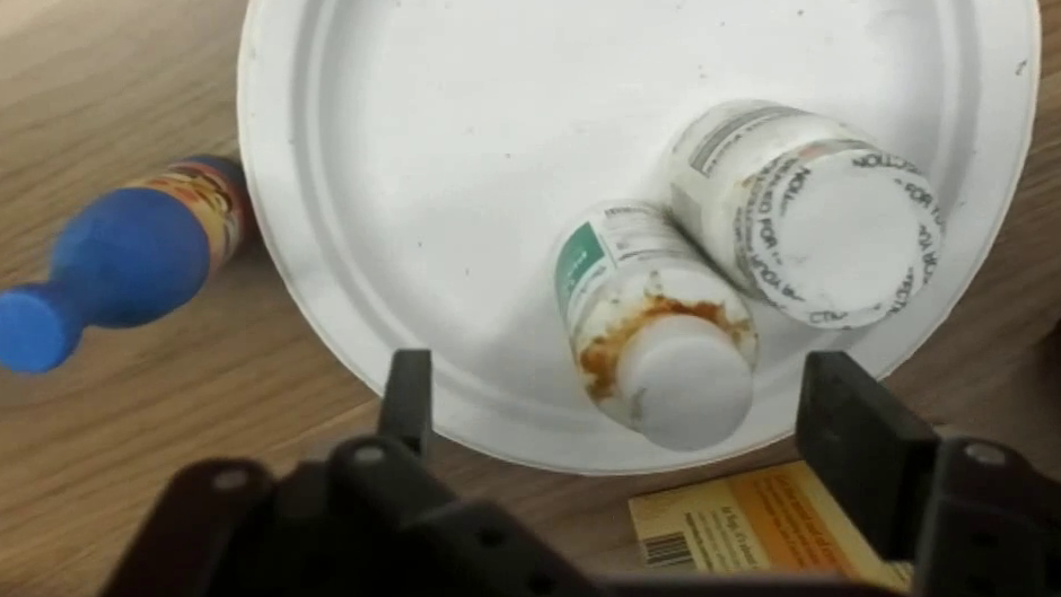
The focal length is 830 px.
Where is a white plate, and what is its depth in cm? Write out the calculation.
Pixel: (518, 90)
Opposite edges: (247, 170), (1022, 170)
Size in pixels = 1022 - 247 = 775 px
Physical size ≈ 21.4 cm
Depth = focal length × physical size / size in pixels = 830 × 21.4 / 775 = 22.9 cm
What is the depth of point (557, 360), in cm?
26.8
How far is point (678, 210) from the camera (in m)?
0.228
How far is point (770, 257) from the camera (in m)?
0.173
